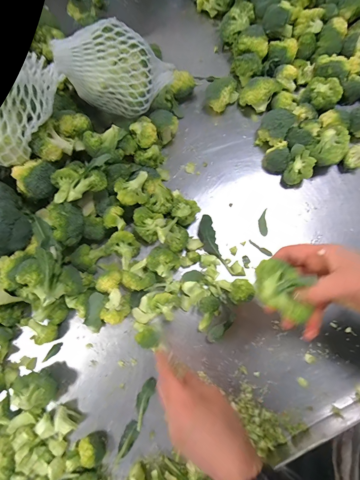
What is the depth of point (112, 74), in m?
0.357
